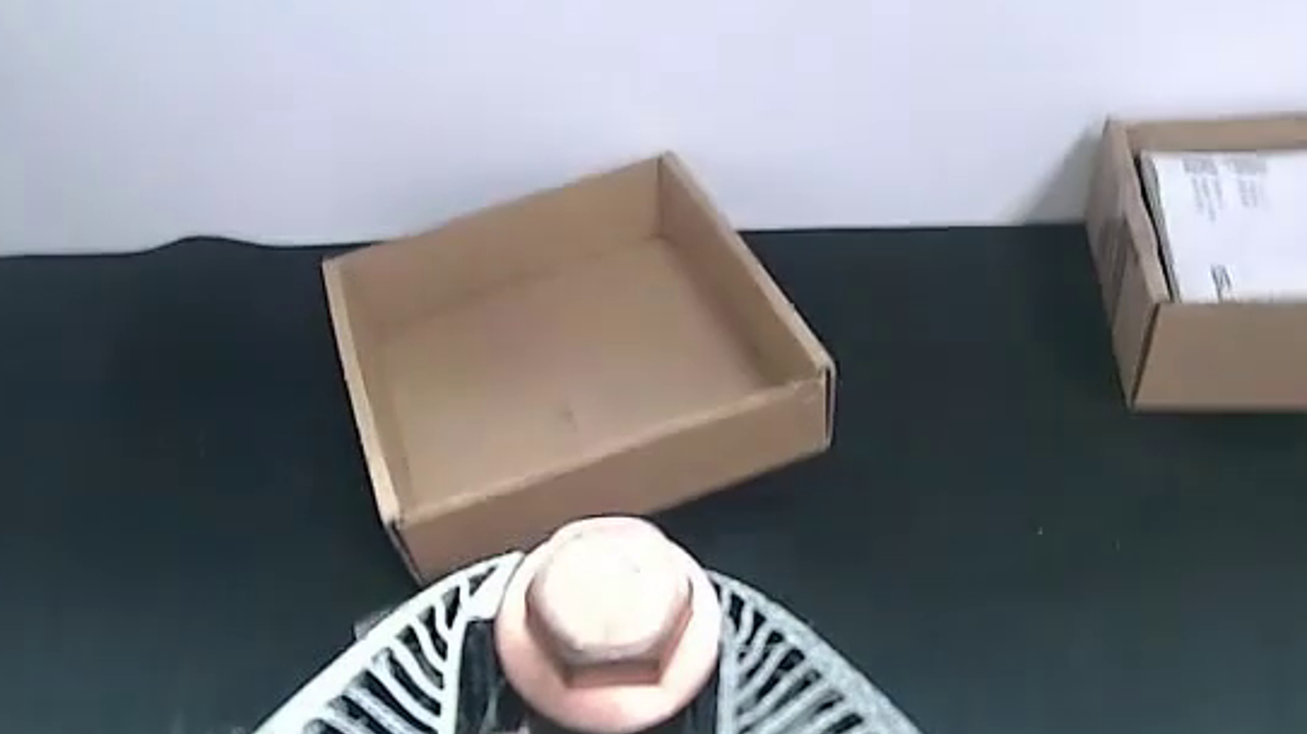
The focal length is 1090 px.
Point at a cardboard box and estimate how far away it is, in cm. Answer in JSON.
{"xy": [574, 352], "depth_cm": 44.8}
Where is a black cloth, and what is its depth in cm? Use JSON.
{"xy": [1139, 617], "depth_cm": 33.2}
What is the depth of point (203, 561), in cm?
41.0
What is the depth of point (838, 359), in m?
0.43
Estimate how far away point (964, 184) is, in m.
0.46
